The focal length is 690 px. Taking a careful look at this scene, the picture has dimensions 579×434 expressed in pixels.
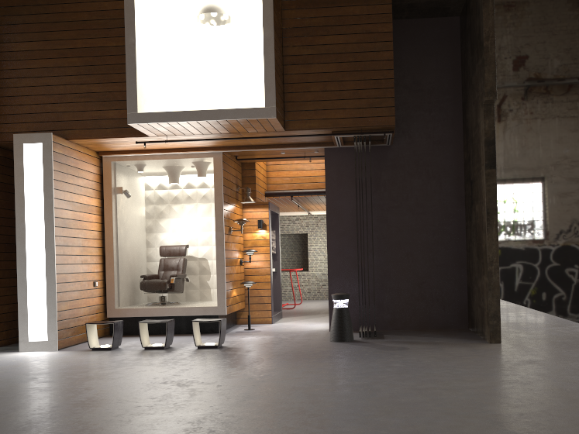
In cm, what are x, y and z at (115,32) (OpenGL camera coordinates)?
(-255, 271, -1044)

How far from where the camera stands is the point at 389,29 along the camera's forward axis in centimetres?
997

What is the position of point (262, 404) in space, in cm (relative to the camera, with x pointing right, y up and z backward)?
(-22, -154, -554)

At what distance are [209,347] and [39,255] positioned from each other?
9.08 feet

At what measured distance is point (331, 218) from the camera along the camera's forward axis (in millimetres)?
11307

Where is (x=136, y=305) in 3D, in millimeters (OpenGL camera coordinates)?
(-2693, -1572, -12185)

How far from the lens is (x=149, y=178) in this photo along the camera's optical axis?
13289mm

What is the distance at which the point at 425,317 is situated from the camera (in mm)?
11022

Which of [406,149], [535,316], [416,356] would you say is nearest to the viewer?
[416,356]

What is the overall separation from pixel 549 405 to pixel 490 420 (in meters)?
0.70

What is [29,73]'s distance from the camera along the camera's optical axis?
10.6m

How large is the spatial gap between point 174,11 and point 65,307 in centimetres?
491

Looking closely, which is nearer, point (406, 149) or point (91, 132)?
point (91, 132)

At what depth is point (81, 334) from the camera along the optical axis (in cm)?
1058

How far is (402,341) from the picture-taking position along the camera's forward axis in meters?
9.53

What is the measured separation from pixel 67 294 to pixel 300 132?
4153 millimetres

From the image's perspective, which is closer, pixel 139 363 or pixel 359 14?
pixel 139 363

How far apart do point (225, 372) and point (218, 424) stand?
2.39m

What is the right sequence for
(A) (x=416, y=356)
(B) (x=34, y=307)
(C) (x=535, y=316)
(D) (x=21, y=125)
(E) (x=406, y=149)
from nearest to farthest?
(A) (x=416, y=356), (B) (x=34, y=307), (D) (x=21, y=125), (E) (x=406, y=149), (C) (x=535, y=316)

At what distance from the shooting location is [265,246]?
1303 cm

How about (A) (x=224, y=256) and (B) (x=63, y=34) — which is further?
(A) (x=224, y=256)

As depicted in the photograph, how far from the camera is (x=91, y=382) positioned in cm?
695

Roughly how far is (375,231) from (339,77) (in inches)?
103
